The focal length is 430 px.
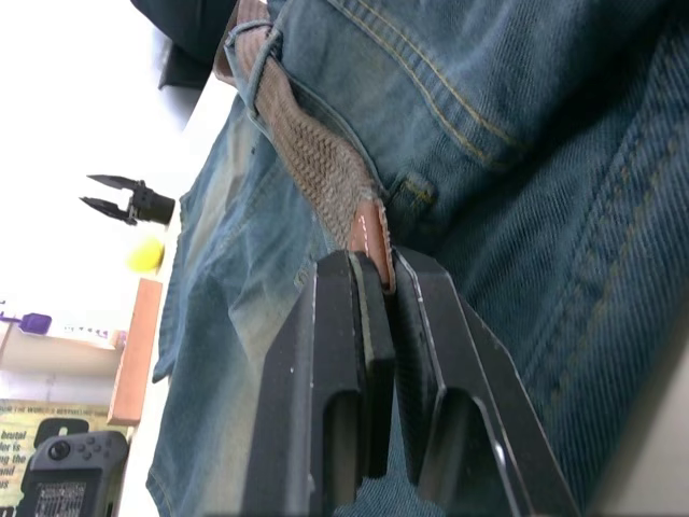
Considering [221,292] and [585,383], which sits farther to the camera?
[221,292]

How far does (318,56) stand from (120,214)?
0.627 m

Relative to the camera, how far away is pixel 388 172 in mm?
133

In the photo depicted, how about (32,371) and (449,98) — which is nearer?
(449,98)

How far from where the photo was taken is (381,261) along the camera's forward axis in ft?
0.299

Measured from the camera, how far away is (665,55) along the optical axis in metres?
0.088

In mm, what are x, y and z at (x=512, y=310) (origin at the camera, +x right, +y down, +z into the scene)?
(44, 14, 108)

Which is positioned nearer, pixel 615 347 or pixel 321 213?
pixel 615 347

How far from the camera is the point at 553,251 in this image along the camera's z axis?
10.0 cm

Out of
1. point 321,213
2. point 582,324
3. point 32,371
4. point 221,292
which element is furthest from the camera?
point 32,371

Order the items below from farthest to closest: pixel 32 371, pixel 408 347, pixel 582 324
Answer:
pixel 32 371
pixel 582 324
pixel 408 347

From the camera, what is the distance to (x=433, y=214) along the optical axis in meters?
0.123

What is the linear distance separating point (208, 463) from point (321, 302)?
0.845ft

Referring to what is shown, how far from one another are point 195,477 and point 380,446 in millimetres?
274

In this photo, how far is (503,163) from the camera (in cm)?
11.0

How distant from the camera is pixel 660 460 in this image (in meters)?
0.080

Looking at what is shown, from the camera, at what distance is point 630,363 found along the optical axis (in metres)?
0.086

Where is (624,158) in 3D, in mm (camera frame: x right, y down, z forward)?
(61, -21, 91)

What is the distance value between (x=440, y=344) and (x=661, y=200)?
0.059 metres

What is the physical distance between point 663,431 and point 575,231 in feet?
0.143

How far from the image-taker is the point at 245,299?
0.276 metres

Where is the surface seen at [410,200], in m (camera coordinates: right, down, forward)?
(0.020, -0.017, 0.124)

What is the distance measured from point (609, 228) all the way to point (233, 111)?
462 mm
